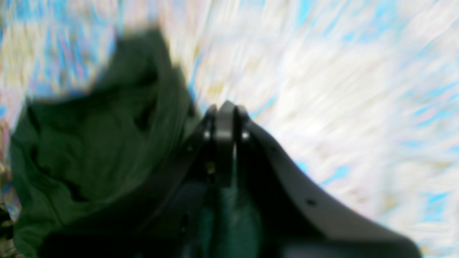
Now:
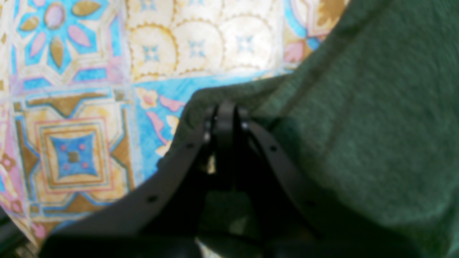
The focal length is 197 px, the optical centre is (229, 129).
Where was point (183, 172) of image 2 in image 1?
on the gripper
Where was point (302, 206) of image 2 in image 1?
on the gripper
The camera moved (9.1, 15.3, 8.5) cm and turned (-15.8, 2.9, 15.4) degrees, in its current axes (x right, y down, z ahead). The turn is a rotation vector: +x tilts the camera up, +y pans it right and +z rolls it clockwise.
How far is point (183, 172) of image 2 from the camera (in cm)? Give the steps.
In image 1: it moves with the camera, so can't triangulate
Depth ≈ 7.0 cm
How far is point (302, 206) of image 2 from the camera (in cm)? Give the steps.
In image 1: it moves with the camera, so can't triangulate
Depth ≈ 5.5 cm
